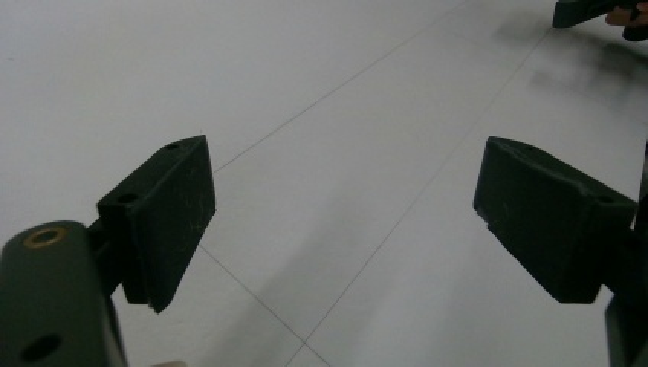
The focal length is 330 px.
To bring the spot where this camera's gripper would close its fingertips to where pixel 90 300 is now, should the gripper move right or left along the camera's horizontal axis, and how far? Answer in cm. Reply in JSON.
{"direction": "left", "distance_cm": 4.0}

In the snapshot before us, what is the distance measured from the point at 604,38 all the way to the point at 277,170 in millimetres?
419

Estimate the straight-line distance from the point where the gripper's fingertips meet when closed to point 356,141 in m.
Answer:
0.105

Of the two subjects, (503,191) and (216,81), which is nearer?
(503,191)

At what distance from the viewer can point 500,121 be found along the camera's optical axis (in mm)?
245

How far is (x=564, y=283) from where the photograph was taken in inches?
2.84

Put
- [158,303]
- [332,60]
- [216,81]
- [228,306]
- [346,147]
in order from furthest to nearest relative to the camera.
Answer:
[332,60]
[216,81]
[346,147]
[228,306]
[158,303]

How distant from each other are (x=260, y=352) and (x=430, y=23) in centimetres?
33.0

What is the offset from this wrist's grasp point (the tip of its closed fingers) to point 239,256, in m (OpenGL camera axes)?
(-0.043, -0.038, -0.043)

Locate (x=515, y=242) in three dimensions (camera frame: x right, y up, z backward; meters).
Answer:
(0.050, -0.015, -0.086)

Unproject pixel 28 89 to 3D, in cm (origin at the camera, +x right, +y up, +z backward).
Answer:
(-17.8, 5.7, -19.8)

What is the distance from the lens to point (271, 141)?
0.198 m

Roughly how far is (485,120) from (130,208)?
0.244 meters

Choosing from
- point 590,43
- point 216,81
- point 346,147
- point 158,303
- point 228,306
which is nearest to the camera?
point 158,303

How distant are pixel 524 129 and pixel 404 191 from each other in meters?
0.125

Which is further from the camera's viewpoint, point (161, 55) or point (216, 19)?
point (216, 19)

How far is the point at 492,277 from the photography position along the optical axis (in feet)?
0.533

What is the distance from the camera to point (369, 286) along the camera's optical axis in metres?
0.151

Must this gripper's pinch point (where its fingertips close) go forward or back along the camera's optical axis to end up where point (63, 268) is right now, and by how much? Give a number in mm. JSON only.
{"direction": "back", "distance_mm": 52}

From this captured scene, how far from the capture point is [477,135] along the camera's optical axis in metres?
0.231

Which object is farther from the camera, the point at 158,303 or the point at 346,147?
the point at 346,147

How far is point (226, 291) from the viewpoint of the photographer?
0.460 feet

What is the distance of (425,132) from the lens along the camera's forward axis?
0.737 feet

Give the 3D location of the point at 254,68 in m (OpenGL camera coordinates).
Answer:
(-0.051, 0.084, -0.241)

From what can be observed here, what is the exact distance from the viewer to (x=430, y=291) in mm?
154

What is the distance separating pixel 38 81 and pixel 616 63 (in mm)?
499

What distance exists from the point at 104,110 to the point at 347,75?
164 millimetres
